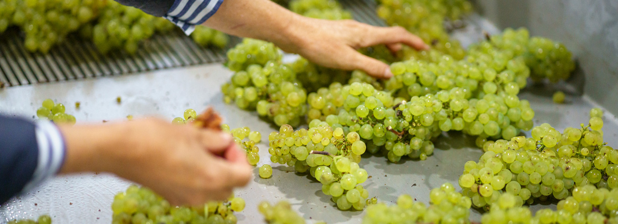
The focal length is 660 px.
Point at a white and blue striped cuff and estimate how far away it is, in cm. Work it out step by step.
Location: (47, 153)
Opposite edges: (38, 185), (53, 124)
Apparent span = √((53 − 38)² + (185 − 124)²) = 63 px
Physical span ≈ 7.5 cm
Distance = focal length × physical span / apparent span = 660 × 7.5 / 63 = 78.6 cm
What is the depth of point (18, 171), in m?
0.792
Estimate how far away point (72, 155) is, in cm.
79.1
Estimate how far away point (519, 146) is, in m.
1.140
